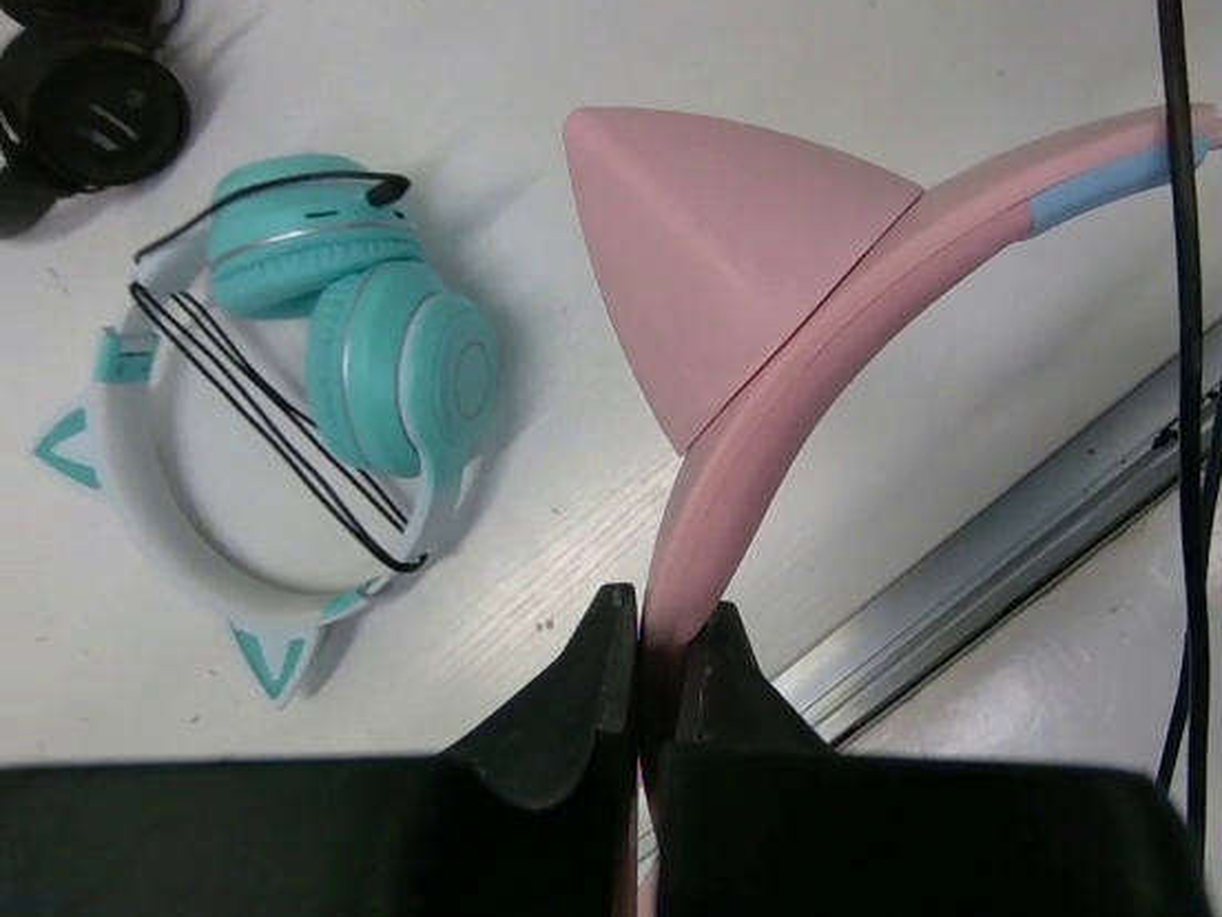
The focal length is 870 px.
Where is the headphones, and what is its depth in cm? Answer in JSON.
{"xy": [306, 238], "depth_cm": 32.8}
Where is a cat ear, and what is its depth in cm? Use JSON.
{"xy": [67, 448], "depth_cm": 39.9}
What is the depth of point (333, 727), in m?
0.42
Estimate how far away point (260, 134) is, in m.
0.41
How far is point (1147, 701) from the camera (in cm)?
36.6
